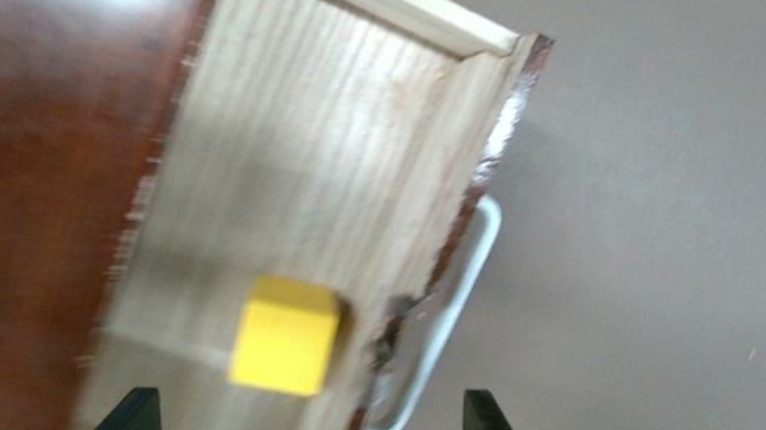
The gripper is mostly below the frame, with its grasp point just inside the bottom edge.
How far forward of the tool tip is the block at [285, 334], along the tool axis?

approximately 4.8 in

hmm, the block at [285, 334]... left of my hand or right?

left

